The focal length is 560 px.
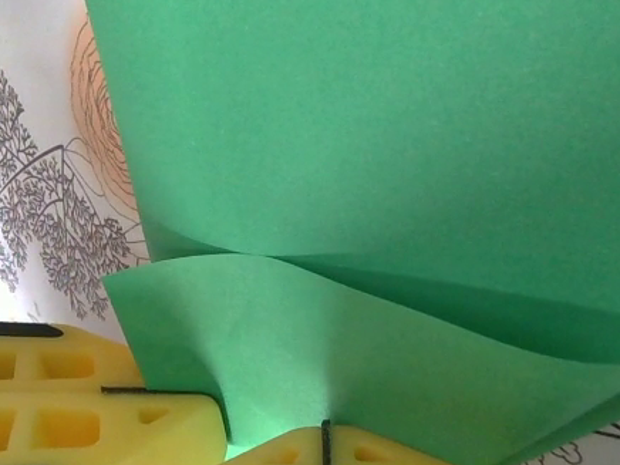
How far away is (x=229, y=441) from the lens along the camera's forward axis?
11.4cm

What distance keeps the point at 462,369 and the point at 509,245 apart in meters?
0.02

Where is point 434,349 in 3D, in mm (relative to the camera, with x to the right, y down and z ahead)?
(16, 15, 70)

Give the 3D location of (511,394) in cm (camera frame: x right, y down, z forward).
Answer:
(2.4, 1.9, 6.6)

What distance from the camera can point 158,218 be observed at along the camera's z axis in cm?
10.4

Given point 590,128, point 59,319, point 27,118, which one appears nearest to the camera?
point 590,128

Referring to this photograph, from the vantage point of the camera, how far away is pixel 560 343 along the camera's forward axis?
0.06 m

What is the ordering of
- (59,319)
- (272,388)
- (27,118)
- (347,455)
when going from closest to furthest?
(347,455) < (272,388) < (27,118) < (59,319)

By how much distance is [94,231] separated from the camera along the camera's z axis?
5.03 inches

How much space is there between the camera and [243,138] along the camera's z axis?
8.3 cm

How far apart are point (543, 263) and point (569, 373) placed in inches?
0.49

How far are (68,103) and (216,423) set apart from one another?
73mm

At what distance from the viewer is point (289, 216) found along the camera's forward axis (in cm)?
8.3

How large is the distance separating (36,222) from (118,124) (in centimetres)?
5.9

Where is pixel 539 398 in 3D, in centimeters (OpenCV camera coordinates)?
(2.7, 1.9, 6.4)

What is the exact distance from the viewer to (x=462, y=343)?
0.07 metres

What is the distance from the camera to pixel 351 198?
0.07m

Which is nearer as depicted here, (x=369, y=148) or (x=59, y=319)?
(x=369, y=148)

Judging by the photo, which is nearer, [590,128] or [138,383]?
[590,128]

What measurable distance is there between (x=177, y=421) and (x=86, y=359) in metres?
0.03

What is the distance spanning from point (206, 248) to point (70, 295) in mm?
70

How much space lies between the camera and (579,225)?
0.06 m

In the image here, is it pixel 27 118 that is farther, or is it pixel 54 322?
pixel 54 322
